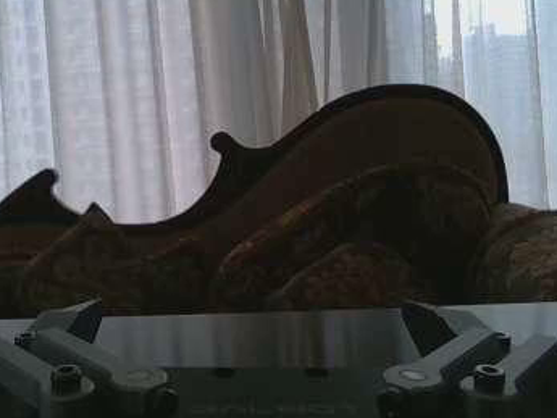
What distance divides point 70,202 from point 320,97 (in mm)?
1064

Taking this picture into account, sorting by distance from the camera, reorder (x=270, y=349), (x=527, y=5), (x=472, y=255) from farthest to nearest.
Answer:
(x=527, y=5), (x=472, y=255), (x=270, y=349)

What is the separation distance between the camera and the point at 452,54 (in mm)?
2389

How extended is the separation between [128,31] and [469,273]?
156.8 cm

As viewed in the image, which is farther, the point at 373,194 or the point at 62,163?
the point at 62,163

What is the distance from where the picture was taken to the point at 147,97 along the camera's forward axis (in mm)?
2407

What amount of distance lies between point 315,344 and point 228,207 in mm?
1311

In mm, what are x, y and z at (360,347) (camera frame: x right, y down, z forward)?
(68, 116, 544)

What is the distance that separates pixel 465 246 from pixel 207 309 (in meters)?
0.650

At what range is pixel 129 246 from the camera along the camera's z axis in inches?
63.11

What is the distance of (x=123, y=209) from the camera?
2.466 metres

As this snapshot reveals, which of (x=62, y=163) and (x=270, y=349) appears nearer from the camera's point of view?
(x=270, y=349)

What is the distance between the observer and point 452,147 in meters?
1.766

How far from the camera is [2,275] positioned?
5.269 ft

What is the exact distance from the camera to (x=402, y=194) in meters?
1.572

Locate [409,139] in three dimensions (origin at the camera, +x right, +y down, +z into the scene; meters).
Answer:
(0.356, -0.192, 1.760)

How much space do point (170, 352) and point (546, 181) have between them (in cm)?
218.2

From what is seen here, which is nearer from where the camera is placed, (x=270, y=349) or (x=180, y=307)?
(x=270, y=349)

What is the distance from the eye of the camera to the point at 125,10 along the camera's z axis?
236.1 centimetres

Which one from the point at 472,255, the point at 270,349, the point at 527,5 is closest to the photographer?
the point at 270,349

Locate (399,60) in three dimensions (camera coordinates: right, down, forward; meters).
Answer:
(0.455, -0.564, 2.402)

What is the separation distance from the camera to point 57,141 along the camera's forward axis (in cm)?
243.3

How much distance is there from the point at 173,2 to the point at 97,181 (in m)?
0.761
